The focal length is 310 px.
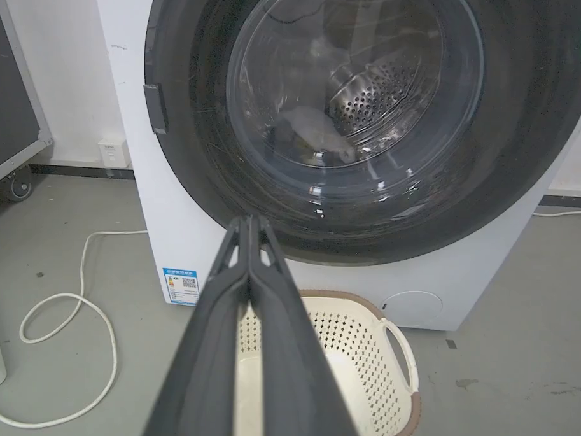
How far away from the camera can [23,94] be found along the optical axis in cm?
87.0

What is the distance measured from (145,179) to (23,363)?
46.9cm

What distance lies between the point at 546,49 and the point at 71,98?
1.192 metres

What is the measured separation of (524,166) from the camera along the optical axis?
38.6cm

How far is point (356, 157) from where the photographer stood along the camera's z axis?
47.5 cm

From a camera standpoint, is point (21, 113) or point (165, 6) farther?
point (21, 113)

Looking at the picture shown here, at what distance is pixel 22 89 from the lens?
0.863m

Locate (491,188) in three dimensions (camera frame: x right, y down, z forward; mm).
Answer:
(247, -36, 408)

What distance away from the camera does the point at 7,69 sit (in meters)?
0.796

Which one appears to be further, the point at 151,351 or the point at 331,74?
the point at 151,351

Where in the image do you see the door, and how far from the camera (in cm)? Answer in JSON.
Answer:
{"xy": [536, 111], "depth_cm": 35.6}

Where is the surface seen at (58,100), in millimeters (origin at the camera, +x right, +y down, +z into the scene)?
(-785, -398, 947)

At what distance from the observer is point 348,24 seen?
36.8cm

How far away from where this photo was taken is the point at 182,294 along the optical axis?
0.639 metres

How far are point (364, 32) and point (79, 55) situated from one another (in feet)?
3.046

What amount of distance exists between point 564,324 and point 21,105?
5.207 ft

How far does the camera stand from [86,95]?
3.076ft

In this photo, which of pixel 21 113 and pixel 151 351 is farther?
pixel 21 113
